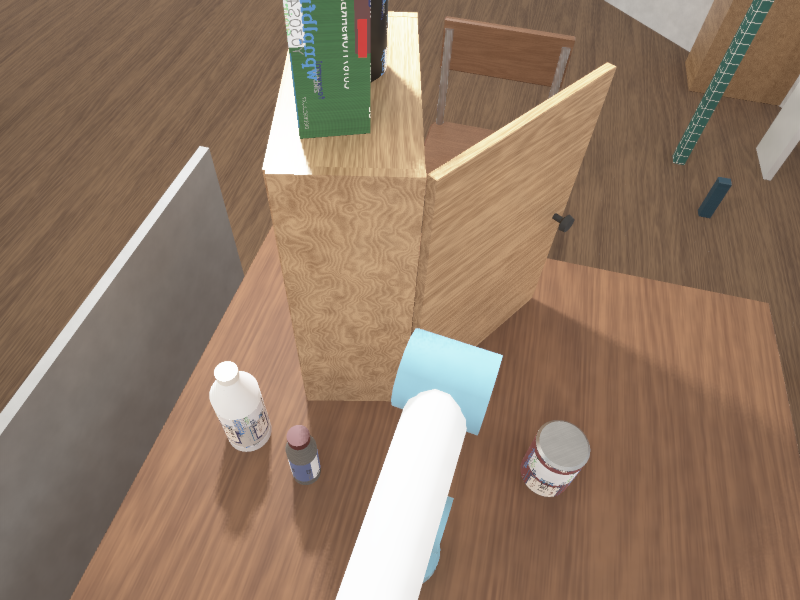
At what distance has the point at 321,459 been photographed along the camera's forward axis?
85.7 cm

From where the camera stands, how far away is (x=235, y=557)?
2.520 ft

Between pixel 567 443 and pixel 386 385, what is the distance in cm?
27.8

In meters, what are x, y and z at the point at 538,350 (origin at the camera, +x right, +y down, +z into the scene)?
(0.243, 0.088, 0.992)

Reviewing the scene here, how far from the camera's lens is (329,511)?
810 millimetres

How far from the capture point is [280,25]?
3.444 metres

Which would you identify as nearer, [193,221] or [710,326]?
[710,326]

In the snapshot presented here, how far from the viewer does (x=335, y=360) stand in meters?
0.820

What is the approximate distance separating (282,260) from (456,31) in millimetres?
1502

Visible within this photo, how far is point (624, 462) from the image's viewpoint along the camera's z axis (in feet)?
2.864

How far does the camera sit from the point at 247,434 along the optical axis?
2.673ft

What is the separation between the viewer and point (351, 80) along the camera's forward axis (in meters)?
0.540

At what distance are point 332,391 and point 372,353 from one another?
0.426 feet

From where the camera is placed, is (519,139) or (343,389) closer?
(519,139)

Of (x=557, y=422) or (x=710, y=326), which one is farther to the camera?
(x=710, y=326)

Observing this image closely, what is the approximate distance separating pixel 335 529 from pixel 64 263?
1.958 m

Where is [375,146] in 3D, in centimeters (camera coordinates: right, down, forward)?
(-2.5, -15.7, 58.0)
